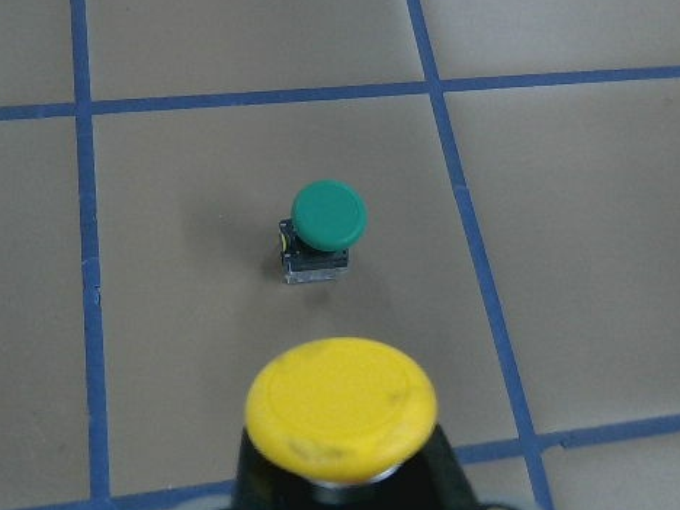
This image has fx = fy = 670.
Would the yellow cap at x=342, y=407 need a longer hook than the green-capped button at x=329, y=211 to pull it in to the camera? No
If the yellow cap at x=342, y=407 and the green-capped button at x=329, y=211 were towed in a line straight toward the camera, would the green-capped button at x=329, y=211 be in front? No
